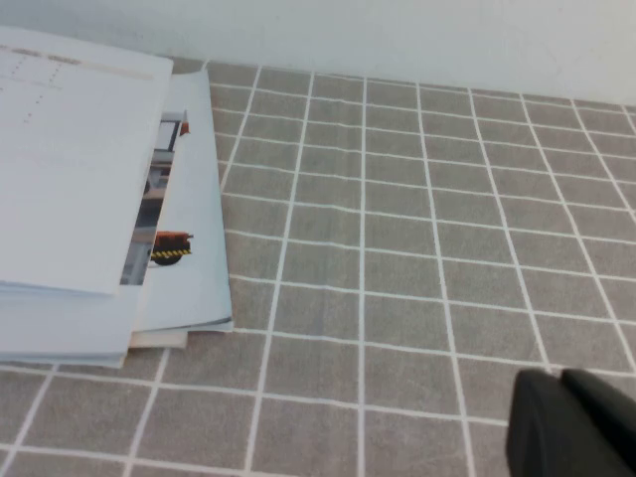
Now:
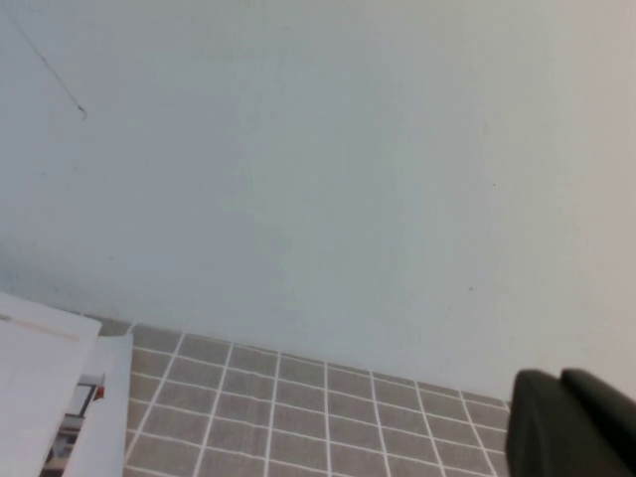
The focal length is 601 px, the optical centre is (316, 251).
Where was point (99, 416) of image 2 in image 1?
[188, 150]
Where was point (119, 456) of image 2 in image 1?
[215, 185]
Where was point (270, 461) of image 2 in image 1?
[367, 181]
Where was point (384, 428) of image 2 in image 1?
[486, 143]
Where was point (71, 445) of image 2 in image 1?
[165, 177]
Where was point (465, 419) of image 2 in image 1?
[578, 127]
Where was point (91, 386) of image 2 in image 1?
[175, 122]
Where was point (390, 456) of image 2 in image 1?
[494, 168]
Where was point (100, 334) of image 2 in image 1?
[174, 72]
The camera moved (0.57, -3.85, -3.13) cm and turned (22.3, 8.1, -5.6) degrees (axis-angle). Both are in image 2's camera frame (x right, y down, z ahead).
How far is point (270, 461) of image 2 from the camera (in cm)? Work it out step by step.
Match in image 1: (367, 181)
Lens distortion: small
Corrected for the turn = (367, 181) rotated by (-22.3, -8.1, 5.6) degrees = (276, 421)
Shift in y = 421 - 461 = -40 px
Pixels from centre = 421 - 251 = 170 px
Depth = (focal length · move down - pixels from centre · move ahead) / shift = (601 · (-3.85) - 170 · (-3.13)) / (-40) = (-2313.85 - (-532.1)) / (-40) = -1781.75 / (-40) = 44.5 cm
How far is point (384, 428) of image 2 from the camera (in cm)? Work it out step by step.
Match in image 1: (486, 143)
Lens distortion: small
Corrected for the turn = (486, 143) rotated by (-22.3, -8.1, 5.6) degrees = (396, 393)
Shift in y = 393 - 428 = -35 px
Pixels from centre = 393 - 251 = 142 px
Depth = (focal length · move down - pixels from centre · move ahead) / shift = (601 · (-3.85) - 142 · (-3.13)) / (-35) = (-2313.85 - (-444.46)) / (-35) = -1869.39 / (-35) = 53.4 cm
